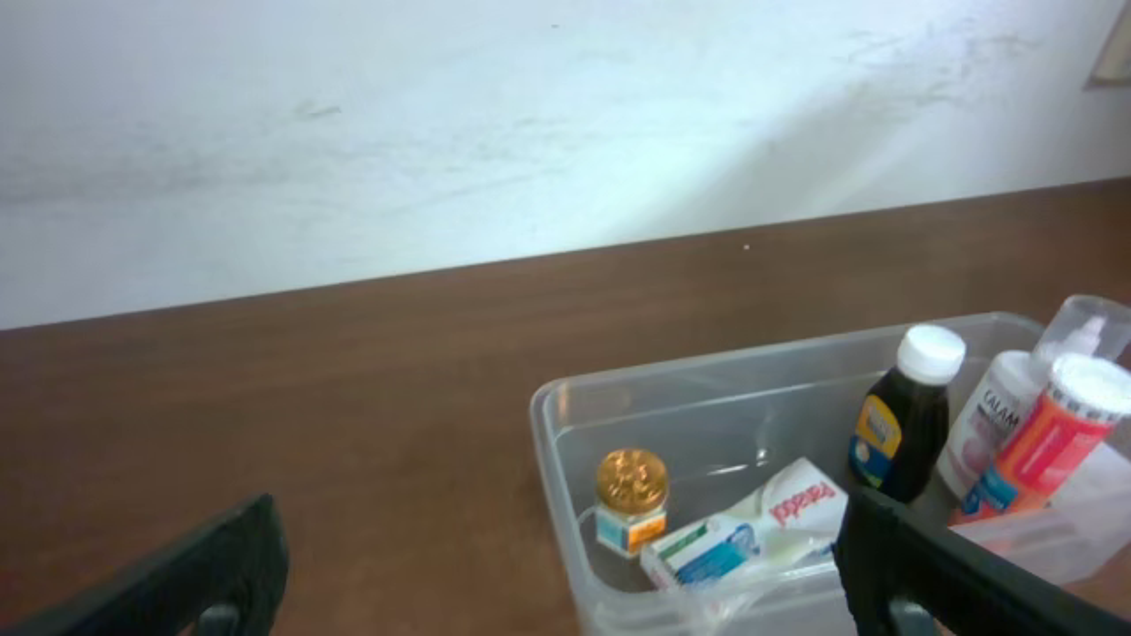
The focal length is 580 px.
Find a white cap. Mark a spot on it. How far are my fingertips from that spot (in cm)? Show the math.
Where the fingertips would meet: at (562, 522), depth ≈ 9.5 cm
White cap: at (932, 347), depth ≈ 31.0 cm
Ahead = object depth - fingertip depth = 31.0 - 9.5 = 21.5 cm
Right of the fingertips ≈ 19.9 cm
Down from the fingertips ≈ -1.9 cm
Total distance = √(ahead² + right² + down²) = √(21.5² + 19.9² + (-1.9)²) = 29.4 cm
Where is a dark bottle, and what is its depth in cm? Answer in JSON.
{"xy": [905, 414], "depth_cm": 32.8}
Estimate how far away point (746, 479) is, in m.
0.378
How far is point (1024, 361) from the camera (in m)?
0.323
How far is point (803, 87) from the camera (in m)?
0.602
